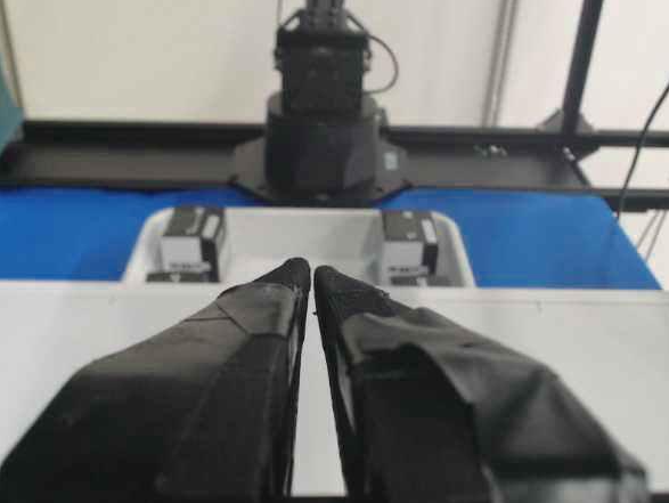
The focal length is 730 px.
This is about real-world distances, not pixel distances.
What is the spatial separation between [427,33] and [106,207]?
2.082 ft

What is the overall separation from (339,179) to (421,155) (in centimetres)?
18.1

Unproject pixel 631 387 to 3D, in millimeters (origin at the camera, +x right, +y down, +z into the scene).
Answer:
(158, 72, 384)

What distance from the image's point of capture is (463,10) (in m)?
1.11

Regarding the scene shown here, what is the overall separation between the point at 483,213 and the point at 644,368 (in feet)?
1.16

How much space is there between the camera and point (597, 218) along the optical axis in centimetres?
72.5

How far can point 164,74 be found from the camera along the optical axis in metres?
1.17

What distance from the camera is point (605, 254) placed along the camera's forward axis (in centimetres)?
67.0

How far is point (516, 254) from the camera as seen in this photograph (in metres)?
0.67

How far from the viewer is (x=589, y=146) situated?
879mm

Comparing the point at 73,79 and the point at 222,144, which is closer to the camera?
the point at 222,144

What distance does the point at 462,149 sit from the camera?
2.842 ft

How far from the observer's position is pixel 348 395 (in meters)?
0.08

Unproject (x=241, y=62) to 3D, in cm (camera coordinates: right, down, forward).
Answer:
(-14.8, -30.0, 114.8)

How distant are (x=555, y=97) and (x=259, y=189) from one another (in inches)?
25.66

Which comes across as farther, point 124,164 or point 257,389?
point 124,164

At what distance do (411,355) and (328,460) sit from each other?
292mm

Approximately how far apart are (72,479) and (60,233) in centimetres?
66.9

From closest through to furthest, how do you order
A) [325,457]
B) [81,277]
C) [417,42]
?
[325,457], [81,277], [417,42]

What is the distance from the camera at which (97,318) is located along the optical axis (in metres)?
0.42

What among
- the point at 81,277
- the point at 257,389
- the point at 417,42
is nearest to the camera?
the point at 257,389

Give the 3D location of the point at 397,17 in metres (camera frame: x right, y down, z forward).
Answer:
(0.097, -0.362, 1.122)

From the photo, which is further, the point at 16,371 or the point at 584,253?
the point at 584,253
